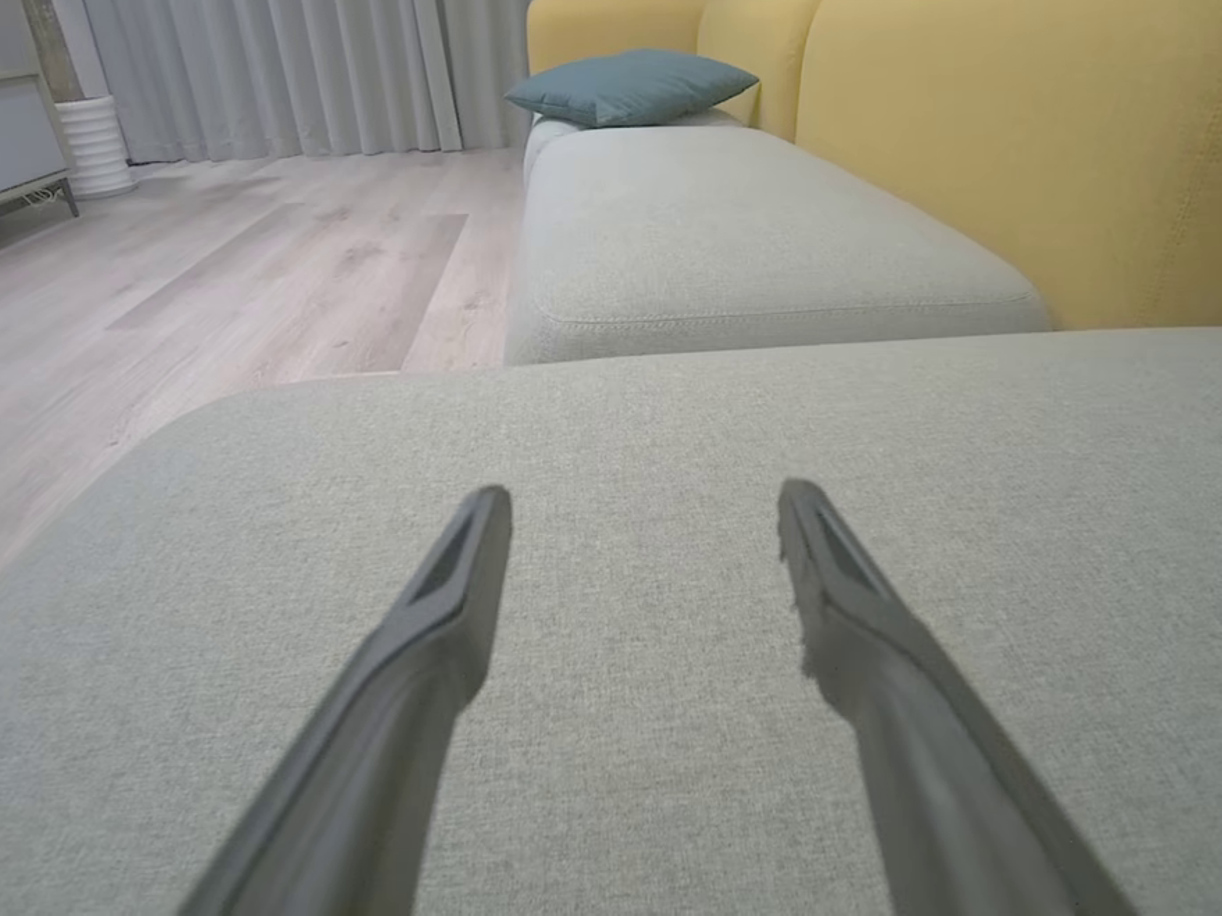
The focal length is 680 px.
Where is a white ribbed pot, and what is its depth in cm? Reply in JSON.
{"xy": [100, 177], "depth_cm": 266.6}
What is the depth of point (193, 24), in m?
3.108
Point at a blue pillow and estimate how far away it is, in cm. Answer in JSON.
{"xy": [644, 86], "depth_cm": 159.3}
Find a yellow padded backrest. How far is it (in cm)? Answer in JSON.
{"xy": [1169, 97], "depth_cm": 58.3}
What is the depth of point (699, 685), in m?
0.236
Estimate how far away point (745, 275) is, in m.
0.678
